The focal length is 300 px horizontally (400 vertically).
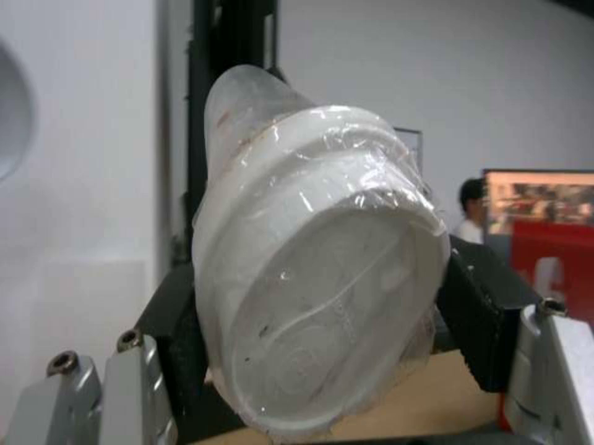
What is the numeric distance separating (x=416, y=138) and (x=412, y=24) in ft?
2.98

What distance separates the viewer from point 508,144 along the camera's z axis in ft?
11.94

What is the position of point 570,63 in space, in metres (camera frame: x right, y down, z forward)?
(3.402, -1.505, 3.707)

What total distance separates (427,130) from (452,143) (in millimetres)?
359

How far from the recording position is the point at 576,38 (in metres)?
3.68

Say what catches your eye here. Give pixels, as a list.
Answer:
- translucent white-lidded cup (315,266)

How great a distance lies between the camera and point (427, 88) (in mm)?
3267

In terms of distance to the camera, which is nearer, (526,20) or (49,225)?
(49,225)

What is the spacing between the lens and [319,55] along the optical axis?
2.86 meters

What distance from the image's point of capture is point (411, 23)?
318.4 centimetres

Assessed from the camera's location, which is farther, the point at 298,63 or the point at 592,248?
the point at 298,63

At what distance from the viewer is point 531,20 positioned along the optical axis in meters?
3.65

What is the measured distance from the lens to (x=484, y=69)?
3.50 meters

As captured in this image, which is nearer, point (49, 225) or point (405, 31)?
point (49, 225)

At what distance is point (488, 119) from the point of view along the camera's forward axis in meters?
3.54

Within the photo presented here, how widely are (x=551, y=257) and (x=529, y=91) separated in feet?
13.87

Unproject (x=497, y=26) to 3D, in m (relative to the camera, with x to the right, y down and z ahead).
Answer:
(2.386, -1.771, 3.539)

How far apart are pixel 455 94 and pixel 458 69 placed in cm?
22.2
